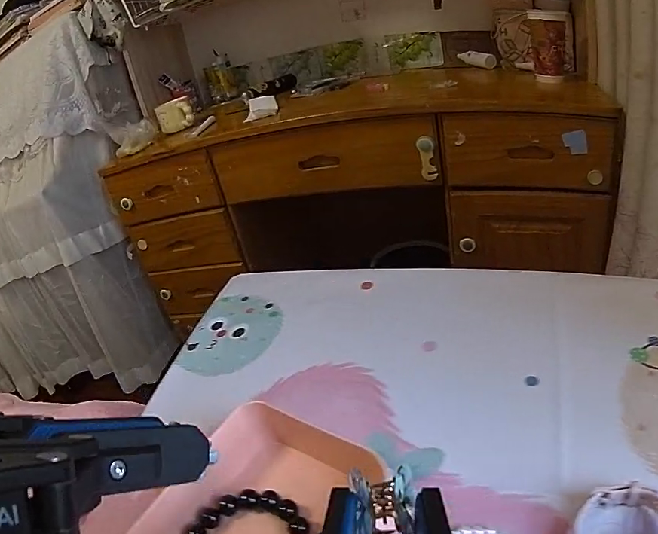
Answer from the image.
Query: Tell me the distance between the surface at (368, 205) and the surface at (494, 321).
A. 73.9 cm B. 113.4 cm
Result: A. 73.9 cm
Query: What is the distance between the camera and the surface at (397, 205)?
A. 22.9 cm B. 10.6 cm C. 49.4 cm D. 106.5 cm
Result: D. 106.5 cm
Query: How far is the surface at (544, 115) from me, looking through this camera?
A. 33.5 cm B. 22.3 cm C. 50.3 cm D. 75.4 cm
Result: D. 75.4 cm
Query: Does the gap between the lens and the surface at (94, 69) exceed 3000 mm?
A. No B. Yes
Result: A. No
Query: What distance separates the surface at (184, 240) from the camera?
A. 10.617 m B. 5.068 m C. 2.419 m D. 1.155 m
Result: D. 1.155 m
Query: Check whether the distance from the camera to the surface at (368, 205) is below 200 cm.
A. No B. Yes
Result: B. Yes
